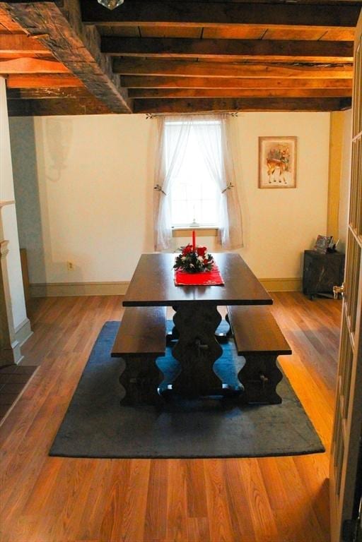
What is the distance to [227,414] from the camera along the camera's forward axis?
292 cm

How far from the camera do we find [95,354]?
13.0ft

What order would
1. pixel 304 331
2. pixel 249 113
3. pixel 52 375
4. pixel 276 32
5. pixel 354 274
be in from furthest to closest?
pixel 249 113 > pixel 304 331 > pixel 52 375 > pixel 276 32 > pixel 354 274

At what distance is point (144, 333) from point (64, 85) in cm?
246

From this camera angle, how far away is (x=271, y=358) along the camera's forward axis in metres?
2.96

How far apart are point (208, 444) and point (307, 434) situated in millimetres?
609

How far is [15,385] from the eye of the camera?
3381 mm

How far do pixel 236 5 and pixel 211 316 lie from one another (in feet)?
5.93

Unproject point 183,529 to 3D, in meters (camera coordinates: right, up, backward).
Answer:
(0.01, -1.17, -2.02)

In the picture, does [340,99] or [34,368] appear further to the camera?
[340,99]

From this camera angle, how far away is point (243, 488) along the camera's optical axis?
7.47 ft

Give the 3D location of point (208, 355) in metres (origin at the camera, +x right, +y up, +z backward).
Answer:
(0.19, -0.57, -3.05)

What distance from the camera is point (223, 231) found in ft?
18.7

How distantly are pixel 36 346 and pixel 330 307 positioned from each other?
10.8 feet

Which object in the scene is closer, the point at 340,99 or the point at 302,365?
the point at 302,365

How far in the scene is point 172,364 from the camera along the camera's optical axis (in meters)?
3.68

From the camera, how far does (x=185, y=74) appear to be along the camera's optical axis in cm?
352

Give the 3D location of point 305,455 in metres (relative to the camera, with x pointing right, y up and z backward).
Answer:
(0.70, -1.04, -2.52)

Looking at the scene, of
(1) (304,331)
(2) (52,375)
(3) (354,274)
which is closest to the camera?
(3) (354,274)

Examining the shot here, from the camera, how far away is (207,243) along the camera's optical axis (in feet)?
19.1

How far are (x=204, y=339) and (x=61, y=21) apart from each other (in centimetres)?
200

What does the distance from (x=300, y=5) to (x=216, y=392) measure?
93.8 inches

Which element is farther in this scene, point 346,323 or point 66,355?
point 66,355
